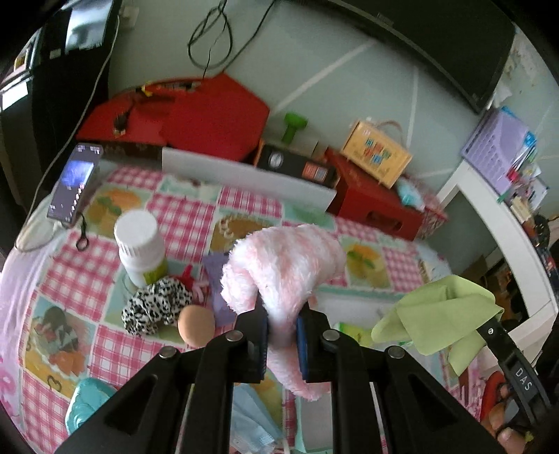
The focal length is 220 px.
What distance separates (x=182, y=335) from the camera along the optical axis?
202 millimetres

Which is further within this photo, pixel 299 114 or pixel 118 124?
pixel 299 114

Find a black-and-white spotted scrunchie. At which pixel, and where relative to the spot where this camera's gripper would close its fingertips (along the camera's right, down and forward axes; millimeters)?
(157, 307), offset (-132, 39, 70)

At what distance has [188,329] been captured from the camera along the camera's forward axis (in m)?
0.205

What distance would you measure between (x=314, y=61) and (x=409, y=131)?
1.377 feet

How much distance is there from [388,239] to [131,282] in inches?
21.61

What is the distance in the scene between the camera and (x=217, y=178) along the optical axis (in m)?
0.439

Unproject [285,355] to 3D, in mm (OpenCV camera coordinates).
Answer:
(3, 60, 101)

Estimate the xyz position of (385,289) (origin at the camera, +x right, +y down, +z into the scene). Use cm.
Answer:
(21.6, 10.0, 38.8)

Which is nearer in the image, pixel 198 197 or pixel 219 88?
pixel 198 197

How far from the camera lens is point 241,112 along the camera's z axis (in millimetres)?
447

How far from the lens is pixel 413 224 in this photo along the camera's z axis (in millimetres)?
606

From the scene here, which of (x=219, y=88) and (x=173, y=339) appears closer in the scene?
(x=173, y=339)

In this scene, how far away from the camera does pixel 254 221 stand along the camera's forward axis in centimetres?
38.0

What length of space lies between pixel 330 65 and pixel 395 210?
492 mm

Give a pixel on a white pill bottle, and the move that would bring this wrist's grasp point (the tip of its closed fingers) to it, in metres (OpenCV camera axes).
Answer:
(140, 248), offset (-0.136, -0.027, 0.049)

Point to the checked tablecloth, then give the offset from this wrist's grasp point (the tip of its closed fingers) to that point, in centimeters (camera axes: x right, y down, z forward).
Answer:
(182, 217), offset (-16.1, -7.4, 20.3)

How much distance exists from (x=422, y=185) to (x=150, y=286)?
928 mm

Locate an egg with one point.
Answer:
(196, 325)

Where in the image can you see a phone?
(75,182)

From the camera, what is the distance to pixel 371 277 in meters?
0.396

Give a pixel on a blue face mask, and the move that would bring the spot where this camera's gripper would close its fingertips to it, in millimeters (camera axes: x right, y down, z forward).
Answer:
(252, 423), offset (-28, 156, 32)

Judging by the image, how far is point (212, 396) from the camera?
0.047 metres
